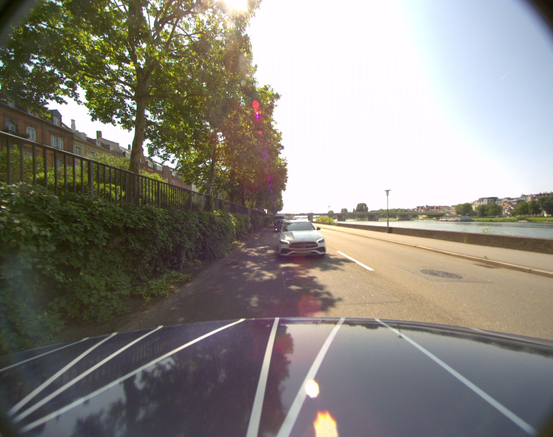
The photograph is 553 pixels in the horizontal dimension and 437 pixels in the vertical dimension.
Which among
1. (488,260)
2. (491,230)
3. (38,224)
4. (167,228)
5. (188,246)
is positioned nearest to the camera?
(38,224)

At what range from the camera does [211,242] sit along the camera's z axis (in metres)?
7.61

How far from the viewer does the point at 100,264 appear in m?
3.42

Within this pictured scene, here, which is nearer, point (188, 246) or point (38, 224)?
point (38, 224)

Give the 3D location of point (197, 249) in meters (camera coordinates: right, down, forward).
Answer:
(-2.80, 1.00, 6.81)

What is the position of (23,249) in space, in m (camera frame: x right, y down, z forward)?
(-2.71, 0.30, 2.07)

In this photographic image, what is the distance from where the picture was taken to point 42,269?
2.43 meters

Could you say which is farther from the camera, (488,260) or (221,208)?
(221,208)

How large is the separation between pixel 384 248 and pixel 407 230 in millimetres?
6398

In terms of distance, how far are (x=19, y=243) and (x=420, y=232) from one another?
1745 centimetres

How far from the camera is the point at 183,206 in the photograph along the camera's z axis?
23.1 feet

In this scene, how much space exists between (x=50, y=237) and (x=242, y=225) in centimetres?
1121

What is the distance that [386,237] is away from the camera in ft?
50.0

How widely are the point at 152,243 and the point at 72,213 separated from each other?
1.37 metres

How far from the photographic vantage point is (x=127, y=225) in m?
3.75

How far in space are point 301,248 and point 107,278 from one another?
224 inches

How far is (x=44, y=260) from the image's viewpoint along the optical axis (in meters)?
2.43

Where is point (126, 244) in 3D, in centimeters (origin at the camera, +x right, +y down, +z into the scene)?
(-295, 46, 378)

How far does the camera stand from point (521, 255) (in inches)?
308

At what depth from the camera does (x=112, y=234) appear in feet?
11.2

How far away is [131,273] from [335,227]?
27.6 meters

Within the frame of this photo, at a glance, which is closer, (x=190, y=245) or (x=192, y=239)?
(x=190, y=245)

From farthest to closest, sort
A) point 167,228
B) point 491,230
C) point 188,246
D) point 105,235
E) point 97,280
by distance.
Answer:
point 491,230
point 188,246
point 167,228
point 105,235
point 97,280
